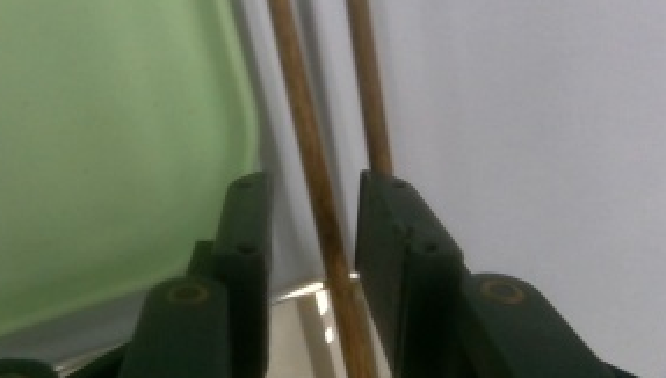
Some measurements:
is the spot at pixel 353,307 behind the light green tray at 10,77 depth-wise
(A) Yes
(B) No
(A) Yes
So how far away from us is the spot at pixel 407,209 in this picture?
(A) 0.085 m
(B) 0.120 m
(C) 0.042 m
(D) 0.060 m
(A) 0.085 m
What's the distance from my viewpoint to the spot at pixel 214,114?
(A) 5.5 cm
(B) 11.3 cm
(B) 11.3 cm
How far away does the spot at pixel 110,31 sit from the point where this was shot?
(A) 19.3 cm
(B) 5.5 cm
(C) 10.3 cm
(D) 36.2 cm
(C) 10.3 cm
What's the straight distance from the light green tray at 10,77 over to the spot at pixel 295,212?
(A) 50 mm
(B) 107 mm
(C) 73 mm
(C) 73 mm
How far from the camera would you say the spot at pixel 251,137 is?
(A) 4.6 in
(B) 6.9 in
(A) 4.6 in
